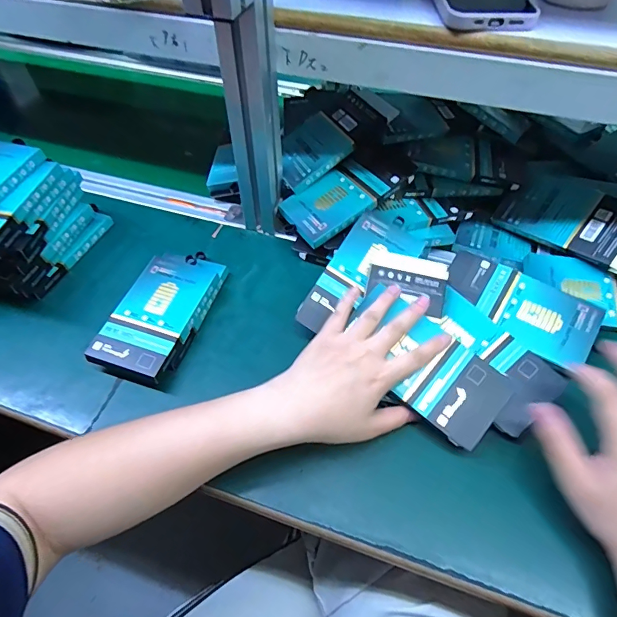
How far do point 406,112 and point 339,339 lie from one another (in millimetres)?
337

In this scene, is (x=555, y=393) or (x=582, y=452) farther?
(x=555, y=393)

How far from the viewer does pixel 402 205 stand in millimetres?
501

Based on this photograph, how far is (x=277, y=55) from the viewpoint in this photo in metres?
0.390

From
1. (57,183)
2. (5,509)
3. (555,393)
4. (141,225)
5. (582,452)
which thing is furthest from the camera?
(141,225)

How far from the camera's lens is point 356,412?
34.0 centimetres

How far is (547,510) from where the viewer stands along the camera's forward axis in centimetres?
34.4

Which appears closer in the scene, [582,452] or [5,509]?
[5,509]

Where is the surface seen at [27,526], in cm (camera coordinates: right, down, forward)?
(-18.8, 14.6, 27.9)

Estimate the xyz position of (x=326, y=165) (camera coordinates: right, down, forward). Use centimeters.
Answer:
(2.1, -16.9, 49.3)

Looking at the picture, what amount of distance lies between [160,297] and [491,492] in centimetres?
36.2

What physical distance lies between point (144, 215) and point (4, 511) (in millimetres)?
373

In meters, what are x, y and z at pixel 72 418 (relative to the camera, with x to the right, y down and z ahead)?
(-0.220, 0.103, 0.388)

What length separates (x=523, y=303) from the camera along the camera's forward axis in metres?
0.431

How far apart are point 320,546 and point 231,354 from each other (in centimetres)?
23.8

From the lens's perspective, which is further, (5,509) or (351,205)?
(351,205)

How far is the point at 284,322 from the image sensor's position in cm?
45.2

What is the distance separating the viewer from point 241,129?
425 mm

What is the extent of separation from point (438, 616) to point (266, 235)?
1.404 ft

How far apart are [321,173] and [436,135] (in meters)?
0.155

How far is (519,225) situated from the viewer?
49.2 cm

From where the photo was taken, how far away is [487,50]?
1.115 feet

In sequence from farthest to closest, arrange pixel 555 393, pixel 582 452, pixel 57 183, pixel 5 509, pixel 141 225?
pixel 141 225, pixel 57 183, pixel 555 393, pixel 582 452, pixel 5 509
